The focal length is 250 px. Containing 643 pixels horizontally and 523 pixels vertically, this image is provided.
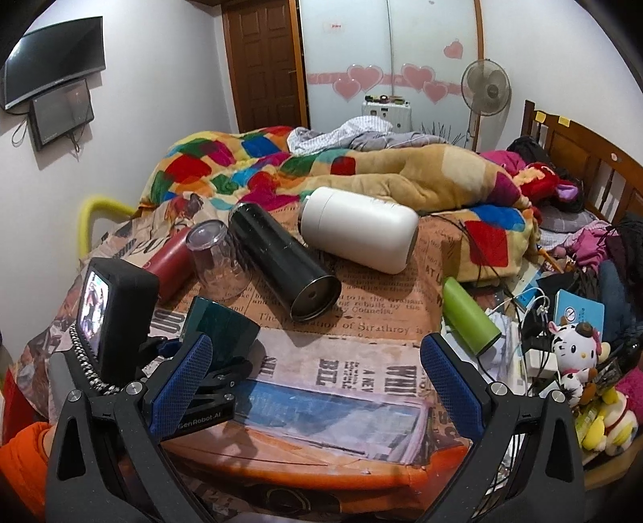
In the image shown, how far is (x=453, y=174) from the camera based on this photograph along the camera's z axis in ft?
1.695

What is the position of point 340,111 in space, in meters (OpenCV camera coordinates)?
(0.229, -1.286, 1.774)

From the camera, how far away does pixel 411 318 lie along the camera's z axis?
0.254 m

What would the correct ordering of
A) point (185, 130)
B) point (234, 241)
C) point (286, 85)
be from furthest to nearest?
1. point (286, 85)
2. point (185, 130)
3. point (234, 241)

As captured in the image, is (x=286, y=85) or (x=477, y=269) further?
(x=286, y=85)

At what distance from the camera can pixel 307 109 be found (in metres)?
1.786

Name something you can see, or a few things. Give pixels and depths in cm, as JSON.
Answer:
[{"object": "green bottle", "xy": [470, 318], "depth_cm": 37.1}]

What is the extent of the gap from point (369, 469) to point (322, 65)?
2.241 meters

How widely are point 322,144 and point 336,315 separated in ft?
2.589

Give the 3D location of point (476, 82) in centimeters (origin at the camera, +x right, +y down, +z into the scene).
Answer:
(101.9, -115.1, 97.5)

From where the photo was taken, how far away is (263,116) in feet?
7.883

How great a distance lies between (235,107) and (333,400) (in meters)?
3.027

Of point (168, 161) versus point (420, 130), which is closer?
point (168, 161)

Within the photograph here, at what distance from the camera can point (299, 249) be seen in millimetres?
264

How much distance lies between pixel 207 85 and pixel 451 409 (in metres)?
2.850

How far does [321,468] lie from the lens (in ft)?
0.519

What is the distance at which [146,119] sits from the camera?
1.253 metres

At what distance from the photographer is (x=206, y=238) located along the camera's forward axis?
26.5 cm
